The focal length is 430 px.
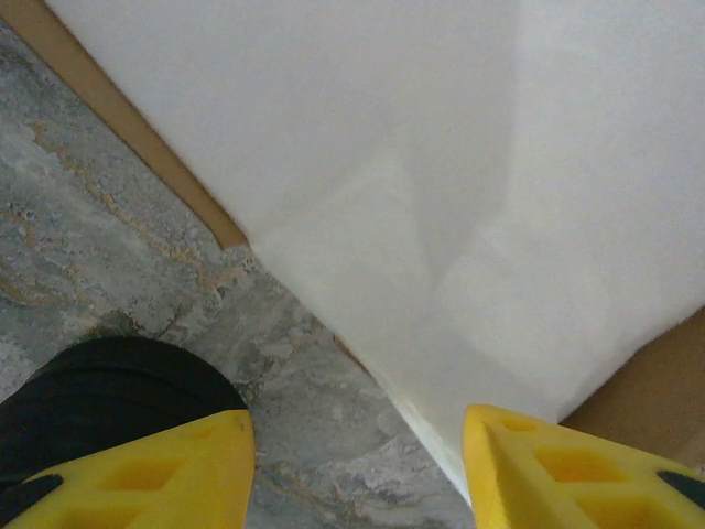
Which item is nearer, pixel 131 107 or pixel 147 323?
pixel 131 107

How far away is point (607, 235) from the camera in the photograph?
11.9 cm

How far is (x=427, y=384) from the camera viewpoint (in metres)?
0.164

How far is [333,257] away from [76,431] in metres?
0.090

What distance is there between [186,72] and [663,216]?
142mm

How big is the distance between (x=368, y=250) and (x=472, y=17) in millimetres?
74

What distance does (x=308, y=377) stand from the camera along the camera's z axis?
16.5 centimetres

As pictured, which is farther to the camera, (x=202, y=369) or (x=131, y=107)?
(x=202, y=369)

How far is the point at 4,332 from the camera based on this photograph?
0.155m

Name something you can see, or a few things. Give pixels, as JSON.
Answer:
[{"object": "white napkins", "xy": [441, 165]}]

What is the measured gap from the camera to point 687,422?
4.59 inches

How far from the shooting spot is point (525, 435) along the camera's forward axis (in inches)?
2.95

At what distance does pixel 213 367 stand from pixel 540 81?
0.142 m

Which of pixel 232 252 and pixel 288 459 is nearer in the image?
pixel 232 252

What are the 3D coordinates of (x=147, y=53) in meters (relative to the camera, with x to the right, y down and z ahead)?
(-0.061, -0.063, 0.126)

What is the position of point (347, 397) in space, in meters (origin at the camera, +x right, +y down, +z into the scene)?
(-0.003, 0.052, 0.169)

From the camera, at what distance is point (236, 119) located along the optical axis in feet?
0.435

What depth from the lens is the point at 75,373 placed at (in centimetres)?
13.7
